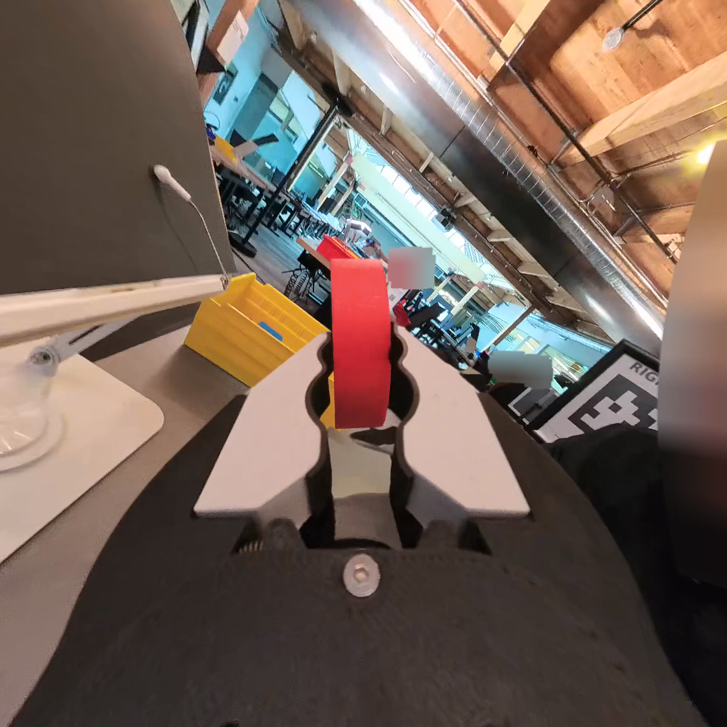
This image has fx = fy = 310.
How far away does the red tape roll located at (360, 346) sit from the point where this was shot? (Unit: centimeters) Tell me briefly.
That's 13.2 cm.

By how much does the camera's distance to the black-and-white marker tag located at (613, 405) exceed its distance to the yellow bin located at (251, 330)? (Unit: centimeters) Tell me briefly.
The gap is 25.3 cm.

Taking 2 cm as the threshold, is the point at (598, 698) beyond it from the camera? True or false?
true

How far is the yellow bin located at (251, 330) to the black-and-white marker tag located at (613, 405)? (Unit: centimeters) Tell me briefly.
Just about 79.3 cm.

Is distance camera to the point at (13, 337) smaller than 30 cm? True or false?
true

